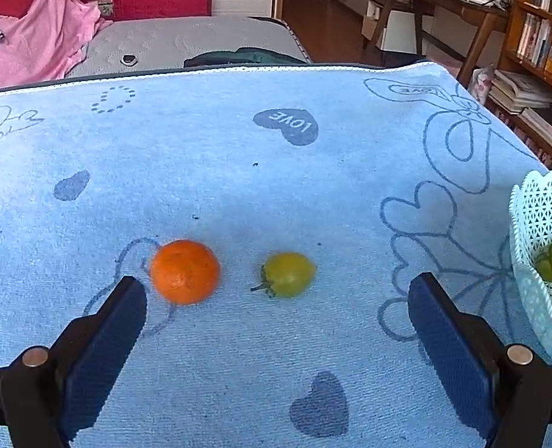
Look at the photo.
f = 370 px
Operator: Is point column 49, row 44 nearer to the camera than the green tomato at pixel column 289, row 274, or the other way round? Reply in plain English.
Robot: the green tomato at pixel column 289, row 274
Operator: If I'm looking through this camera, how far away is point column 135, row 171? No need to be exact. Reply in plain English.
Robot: Estimated at 0.30 m.
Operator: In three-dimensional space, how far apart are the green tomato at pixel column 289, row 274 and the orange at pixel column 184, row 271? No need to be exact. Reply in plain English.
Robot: Around 0.06 m, point to point.
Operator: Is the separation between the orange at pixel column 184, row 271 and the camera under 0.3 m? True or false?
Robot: True
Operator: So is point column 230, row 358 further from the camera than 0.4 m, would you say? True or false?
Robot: False
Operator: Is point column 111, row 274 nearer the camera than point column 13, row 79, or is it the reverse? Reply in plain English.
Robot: Point column 111, row 274, by the look of it.
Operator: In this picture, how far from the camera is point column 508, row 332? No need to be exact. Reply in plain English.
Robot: Somewhere near 0.20 m.
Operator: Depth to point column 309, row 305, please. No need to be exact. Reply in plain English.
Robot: I'd estimate 0.22 m.
